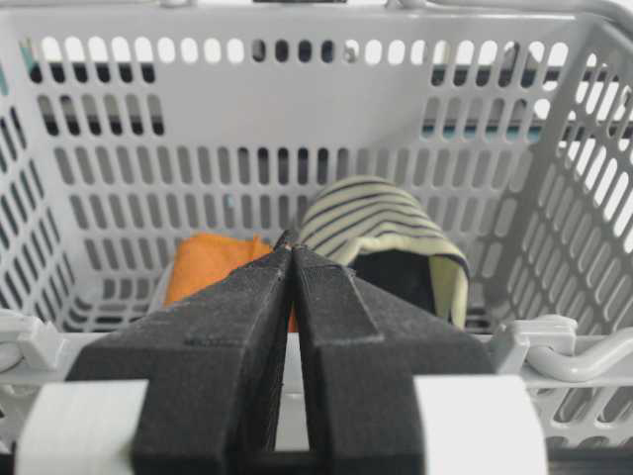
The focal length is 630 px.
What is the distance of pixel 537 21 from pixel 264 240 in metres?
0.27

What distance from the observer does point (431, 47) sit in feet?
1.39

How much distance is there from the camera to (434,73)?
45.1 centimetres

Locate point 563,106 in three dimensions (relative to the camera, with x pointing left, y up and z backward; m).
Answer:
(-0.185, 0.091, -0.449)

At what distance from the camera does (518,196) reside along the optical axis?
0.51 metres

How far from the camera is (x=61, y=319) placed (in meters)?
0.53

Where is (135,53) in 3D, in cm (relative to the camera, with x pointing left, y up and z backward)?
(11.4, 12.0, -42.1)

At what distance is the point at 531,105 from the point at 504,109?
0.02 meters

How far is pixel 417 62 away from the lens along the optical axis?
17.29 inches

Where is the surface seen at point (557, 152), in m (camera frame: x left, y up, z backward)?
(-0.185, 0.059, -0.461)

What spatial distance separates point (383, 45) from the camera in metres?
0.42

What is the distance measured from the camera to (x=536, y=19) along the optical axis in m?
0.41

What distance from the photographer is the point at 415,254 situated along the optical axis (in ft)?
1.38

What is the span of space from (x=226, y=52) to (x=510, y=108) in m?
0.21

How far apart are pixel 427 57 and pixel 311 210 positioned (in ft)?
0.46

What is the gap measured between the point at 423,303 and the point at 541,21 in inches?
7.92

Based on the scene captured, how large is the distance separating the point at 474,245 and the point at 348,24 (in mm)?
233

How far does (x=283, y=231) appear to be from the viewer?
0.53 m
